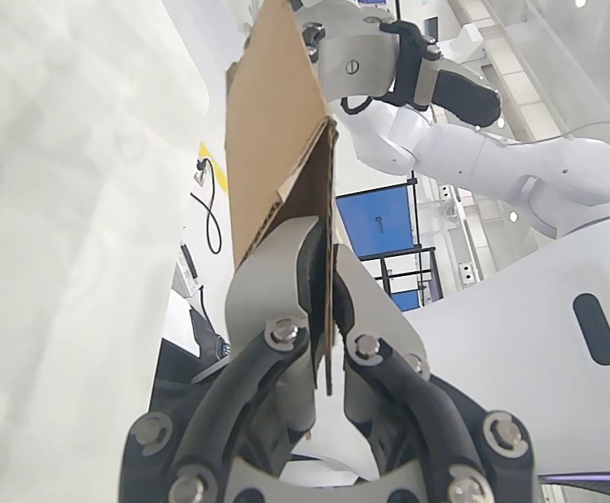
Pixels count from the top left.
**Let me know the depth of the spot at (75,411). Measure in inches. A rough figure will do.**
about 12 inches

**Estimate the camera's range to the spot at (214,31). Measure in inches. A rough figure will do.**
about 88 inches

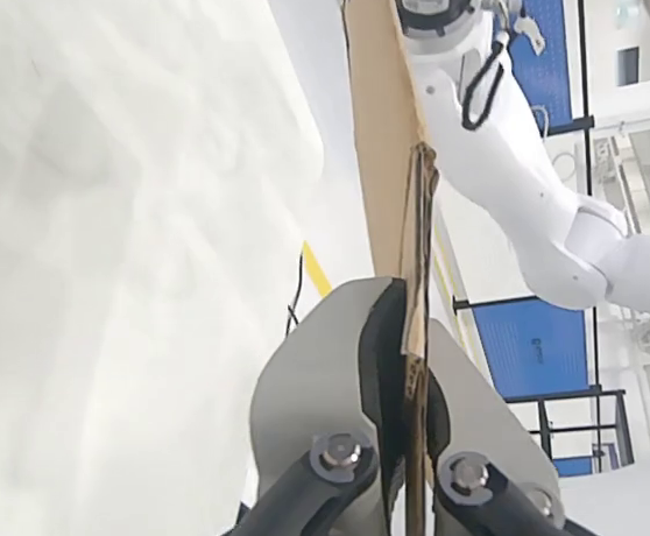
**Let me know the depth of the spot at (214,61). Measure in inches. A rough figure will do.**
about 20 inches

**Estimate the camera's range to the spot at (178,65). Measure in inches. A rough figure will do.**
about 18 inches

